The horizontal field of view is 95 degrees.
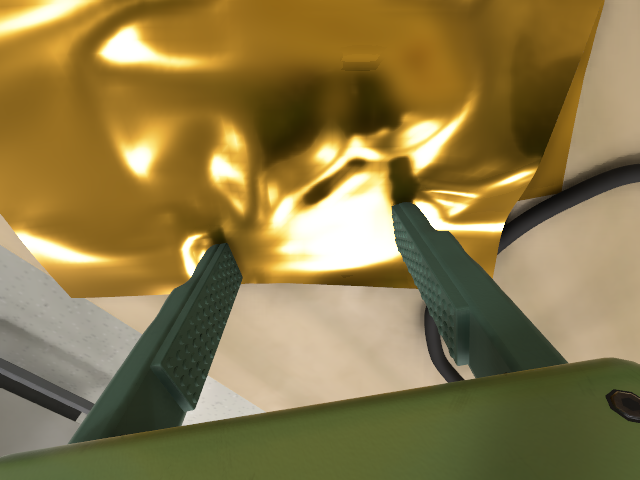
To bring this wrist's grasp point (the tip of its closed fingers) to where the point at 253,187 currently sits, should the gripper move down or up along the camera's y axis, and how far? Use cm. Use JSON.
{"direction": "up", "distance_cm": 2.2}

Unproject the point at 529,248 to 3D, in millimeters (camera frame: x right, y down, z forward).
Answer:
(106, 4, 147)

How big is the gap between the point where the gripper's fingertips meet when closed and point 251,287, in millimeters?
43

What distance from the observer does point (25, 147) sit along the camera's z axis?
0.110m

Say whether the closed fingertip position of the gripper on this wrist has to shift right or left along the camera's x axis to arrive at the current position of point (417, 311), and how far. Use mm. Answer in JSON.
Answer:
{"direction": "right", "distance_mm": 59}

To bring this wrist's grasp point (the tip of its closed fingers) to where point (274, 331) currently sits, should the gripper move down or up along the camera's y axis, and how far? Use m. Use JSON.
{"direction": "down", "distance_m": 0.054}

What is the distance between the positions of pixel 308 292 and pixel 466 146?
10.1 centimetres

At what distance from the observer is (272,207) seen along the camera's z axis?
0.132 meters

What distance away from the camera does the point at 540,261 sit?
0.151 meters

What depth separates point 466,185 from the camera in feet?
0.396

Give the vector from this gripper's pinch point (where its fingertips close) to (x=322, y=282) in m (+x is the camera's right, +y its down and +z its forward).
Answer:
(0.005, 0.022, 0.006)

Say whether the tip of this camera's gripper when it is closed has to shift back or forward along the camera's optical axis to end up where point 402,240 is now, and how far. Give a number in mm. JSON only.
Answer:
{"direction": "back", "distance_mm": 23}

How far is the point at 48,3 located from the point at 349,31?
0.091m

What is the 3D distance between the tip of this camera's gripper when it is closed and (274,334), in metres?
0.066

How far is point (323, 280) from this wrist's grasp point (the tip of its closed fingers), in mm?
23

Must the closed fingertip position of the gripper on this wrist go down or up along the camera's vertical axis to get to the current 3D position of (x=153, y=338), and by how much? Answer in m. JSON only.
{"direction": "down", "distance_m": 0.030}

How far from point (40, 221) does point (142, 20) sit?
3.77 inches

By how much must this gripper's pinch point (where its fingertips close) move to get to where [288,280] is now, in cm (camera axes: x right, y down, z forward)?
(-1.3, 2.1, 0.6)

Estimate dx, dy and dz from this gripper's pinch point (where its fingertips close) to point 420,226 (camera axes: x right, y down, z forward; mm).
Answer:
(42, -5, -36)

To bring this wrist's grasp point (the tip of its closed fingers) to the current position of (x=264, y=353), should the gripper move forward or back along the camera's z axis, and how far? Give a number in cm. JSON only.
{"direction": "forward", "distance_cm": 3.4}
